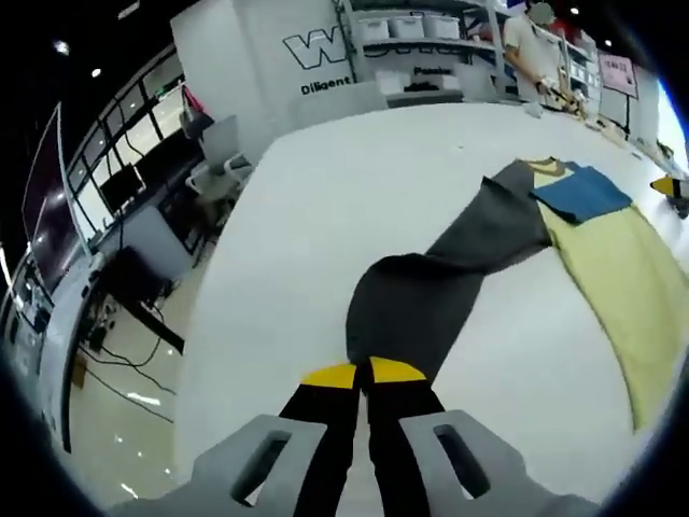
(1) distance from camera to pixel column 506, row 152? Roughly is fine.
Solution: It's 35 cm away.
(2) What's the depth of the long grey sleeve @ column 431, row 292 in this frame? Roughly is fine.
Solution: Around 17 cm.
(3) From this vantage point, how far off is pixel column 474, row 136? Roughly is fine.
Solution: Its depth is about 43 cm.
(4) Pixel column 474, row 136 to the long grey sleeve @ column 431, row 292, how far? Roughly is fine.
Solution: Approximately 48 cm.
